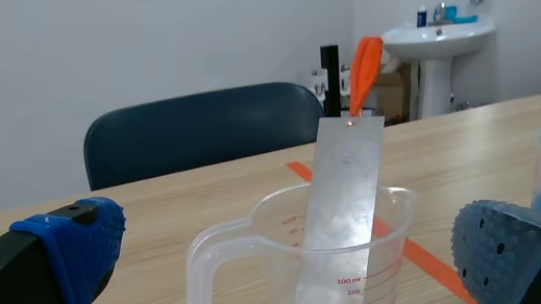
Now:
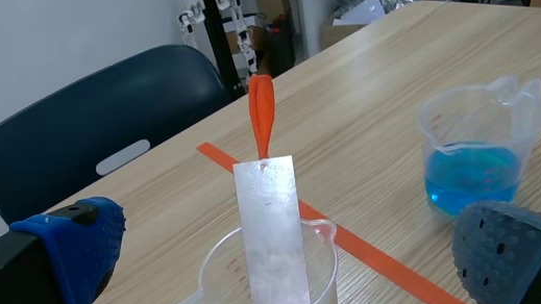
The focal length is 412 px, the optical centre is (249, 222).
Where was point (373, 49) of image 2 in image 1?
[491, 121]
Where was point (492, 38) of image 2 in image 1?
out of view
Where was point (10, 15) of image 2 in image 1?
[162, 50]
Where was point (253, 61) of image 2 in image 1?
hidden
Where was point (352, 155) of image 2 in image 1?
[447, 193]
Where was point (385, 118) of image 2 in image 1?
[492, 171]
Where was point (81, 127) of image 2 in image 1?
[186, 132]
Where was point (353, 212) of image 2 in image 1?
[436, 238]
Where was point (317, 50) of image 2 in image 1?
hidden
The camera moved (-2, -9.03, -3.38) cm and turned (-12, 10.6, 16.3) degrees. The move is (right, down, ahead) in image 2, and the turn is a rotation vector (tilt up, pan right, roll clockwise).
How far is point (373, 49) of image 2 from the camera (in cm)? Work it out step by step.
Same point in image 1: (491, 121)
Lens distortion: small
With the camera's turn undone = (491, 121) rotated by (12, -10.6, -16.3) degrees = (366, -19)
Disparity in y = -19 - 49 = -68 px
Pixels from centre = -19 - 222 = -241 px
Depth = (focal length · move down - pixels from centre · move ahead) / disparity = (412 · (-9.03) - (-241) · (-3.38)) / (-68) = (-3720.36 - 814.58) / (-68) = -4534.94 / (-68) = 66.7 cm
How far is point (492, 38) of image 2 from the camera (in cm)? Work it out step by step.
Same point in image 1: out of view, so can't triangulate
Depth ≈ 59.7 cm
